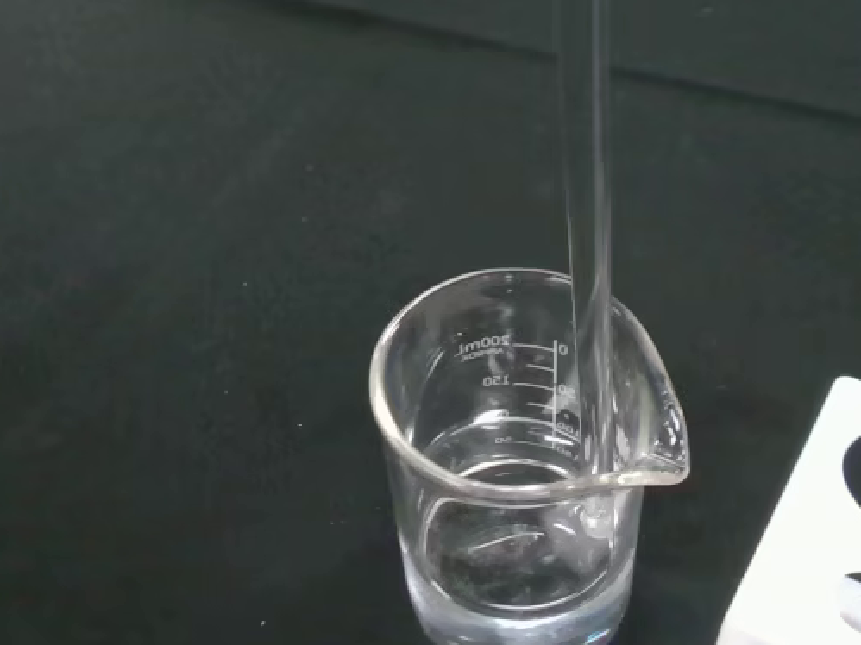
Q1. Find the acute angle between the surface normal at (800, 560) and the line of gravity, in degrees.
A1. 3

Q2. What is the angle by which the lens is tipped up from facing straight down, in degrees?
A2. 41

